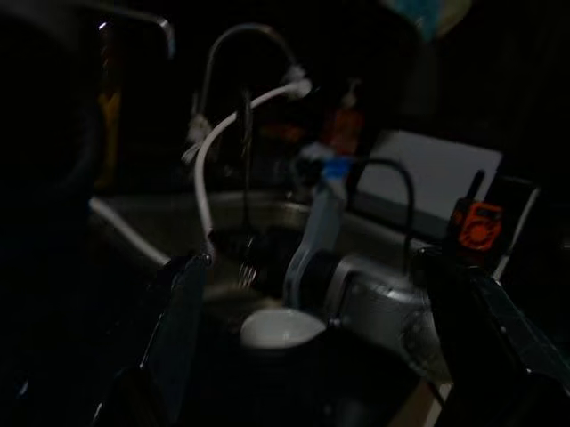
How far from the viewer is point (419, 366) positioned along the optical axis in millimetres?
256

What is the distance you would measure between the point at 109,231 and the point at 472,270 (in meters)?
0.530

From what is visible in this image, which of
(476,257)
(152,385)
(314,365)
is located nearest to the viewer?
(152,385)

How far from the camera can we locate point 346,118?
32.80 inches

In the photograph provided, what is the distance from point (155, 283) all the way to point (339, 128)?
0.794 metres

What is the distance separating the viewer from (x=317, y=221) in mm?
307

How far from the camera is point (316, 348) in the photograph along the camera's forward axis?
0.276m

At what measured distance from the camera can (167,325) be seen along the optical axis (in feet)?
0.243

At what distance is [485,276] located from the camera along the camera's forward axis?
8.5cm

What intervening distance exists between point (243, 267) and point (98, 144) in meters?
0.185

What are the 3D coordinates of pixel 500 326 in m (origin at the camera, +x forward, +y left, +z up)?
(0.070, -0.041, -0.023)

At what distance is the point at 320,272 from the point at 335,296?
23 mm

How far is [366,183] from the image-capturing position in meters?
0.976

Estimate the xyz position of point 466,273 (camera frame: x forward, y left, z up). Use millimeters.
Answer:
(86, -42, -15)

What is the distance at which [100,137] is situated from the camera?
1.150 ft

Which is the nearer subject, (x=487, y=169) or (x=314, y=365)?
(x=314, y=365)

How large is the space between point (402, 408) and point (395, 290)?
8.3 cm

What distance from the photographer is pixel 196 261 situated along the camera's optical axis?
0.315ft

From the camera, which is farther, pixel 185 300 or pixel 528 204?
pixel 528 204

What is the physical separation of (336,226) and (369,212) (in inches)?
19.15

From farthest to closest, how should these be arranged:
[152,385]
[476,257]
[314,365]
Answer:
[476,257]
[314,365]
[152,385]

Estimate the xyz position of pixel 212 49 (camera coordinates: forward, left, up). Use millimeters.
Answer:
(620, 132, 276)
